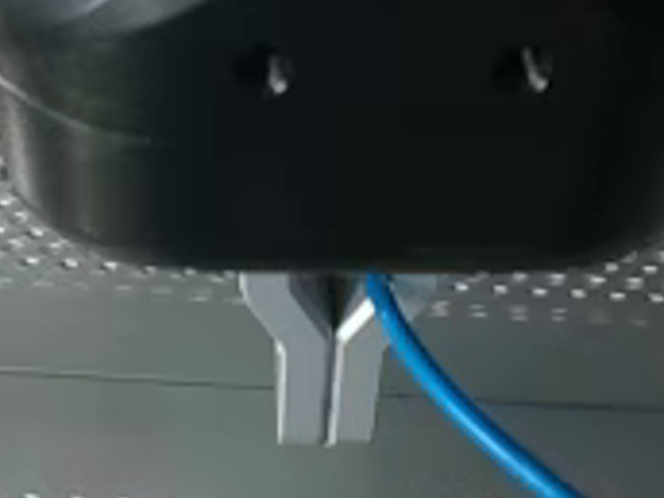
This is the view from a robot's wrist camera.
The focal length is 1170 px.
Pick the nearer of the spot at pixel [144, 434] and the spot at pixel [492, 299].
The spot at pixel [144, 434] is closest.

Find the depth of the spot at pixel [86, 295]. Roughly is fine.
Looks like 571 millimeters.

depth from camera for the spot at pixel [619, 341]
Roughly is fine.
Somewhere near 592 millimeters.

What distance is there between the spot at pixel [492, 299] and the spot at pixel [86, 372]? Roughly is fine.
I get 208 millimeters.

Range to the spot at pixel [86, 372]? Roughly is fine.
Close to 538 millimeters.

What's the depth of the spot at pixel [503, 384] in this frame? Roughly is fine.
That's 564 millimeters.

